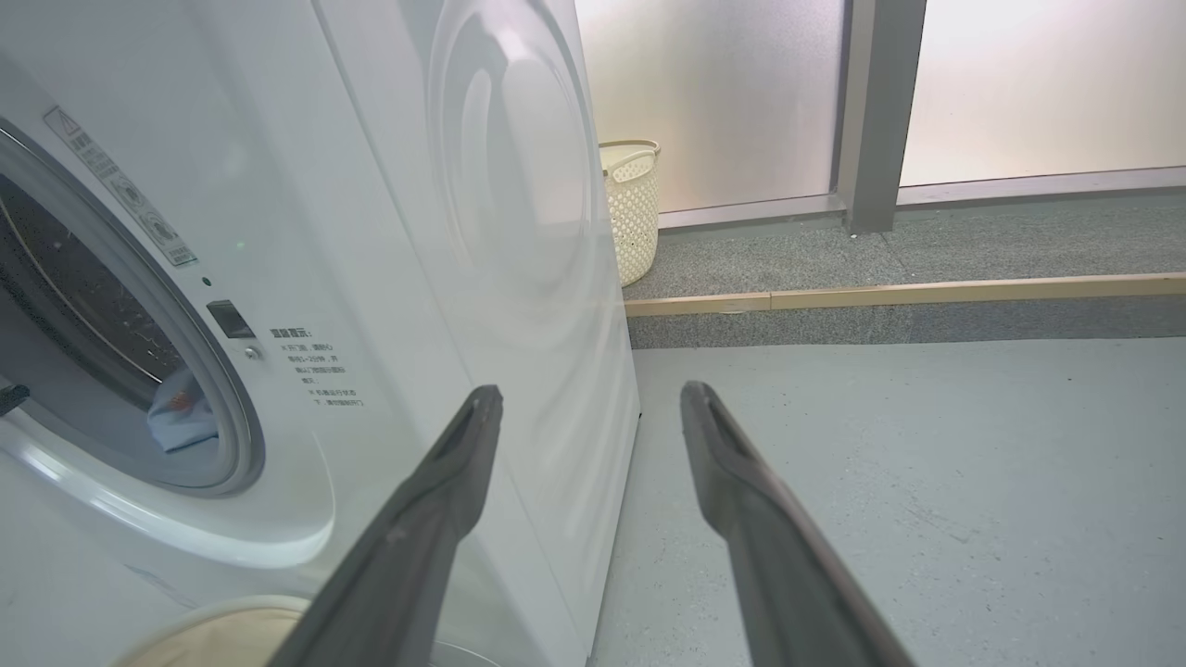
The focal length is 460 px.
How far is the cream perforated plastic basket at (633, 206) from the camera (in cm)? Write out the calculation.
Physical size ≈ 25.6 cm
Endpoints: (629, 140), (638, 278)
Size in the image = √((638 − 629)² + (278 − 140)²) = 138 px
Depth = focal length × physical size / size in the image = 460 × 25.6 / 138 = 85.3 cm
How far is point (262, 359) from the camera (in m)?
0.249
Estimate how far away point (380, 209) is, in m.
0.200
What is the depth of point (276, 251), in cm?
17.8
